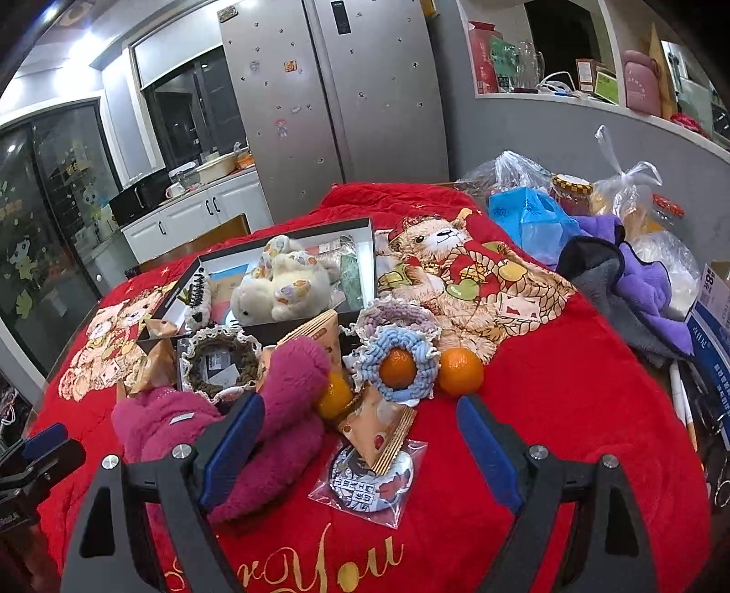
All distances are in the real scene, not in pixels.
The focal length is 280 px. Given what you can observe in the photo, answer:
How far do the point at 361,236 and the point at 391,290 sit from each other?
0.13 m

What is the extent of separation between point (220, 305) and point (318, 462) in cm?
26.7

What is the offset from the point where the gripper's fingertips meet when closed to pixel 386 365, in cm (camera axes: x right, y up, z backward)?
(1.8, 0.0, -6.8)

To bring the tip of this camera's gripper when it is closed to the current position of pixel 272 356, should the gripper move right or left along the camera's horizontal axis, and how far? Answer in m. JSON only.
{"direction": "left", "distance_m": 0.059}

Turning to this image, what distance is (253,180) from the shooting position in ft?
4.93

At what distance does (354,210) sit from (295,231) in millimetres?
157

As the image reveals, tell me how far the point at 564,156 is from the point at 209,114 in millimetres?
2271

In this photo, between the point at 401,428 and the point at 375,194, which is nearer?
the point at 401,428

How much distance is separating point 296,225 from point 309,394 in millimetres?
438

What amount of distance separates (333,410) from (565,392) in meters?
0.18

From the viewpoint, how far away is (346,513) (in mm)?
147

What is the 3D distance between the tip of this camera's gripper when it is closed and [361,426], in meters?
0.05

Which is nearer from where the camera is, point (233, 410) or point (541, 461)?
point (541, 461)

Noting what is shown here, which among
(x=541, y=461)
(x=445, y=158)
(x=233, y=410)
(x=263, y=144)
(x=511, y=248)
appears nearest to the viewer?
(x=541, y=461)

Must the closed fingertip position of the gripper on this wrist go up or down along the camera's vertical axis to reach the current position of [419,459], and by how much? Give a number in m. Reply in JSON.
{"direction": "down", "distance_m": 0.060}

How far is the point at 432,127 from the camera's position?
3.405 feet

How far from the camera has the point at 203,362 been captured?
220 millimetres

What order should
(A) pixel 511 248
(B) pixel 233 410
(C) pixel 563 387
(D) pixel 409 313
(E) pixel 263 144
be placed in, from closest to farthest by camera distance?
1. (B) pixel 233 410
2. (C) pixel 563 387
3. (D) pixel 409 313
4. (A) pixel 511 248
5. (E) pixel 263 144

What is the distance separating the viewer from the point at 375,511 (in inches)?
5.70

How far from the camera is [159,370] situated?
211 millimetres

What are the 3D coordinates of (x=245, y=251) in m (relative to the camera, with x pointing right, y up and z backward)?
(-0.187, 0.105, -0.427)

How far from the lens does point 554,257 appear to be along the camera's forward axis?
28.1cm

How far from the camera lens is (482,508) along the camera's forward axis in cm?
13.1

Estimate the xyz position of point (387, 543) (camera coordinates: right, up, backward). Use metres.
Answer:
(0.017, -0.138, -0.128)

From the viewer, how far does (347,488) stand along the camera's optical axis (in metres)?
0.16

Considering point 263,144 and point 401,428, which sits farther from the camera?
point 263,144

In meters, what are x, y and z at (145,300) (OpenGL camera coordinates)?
(-0.430, 0.029, -0.444)
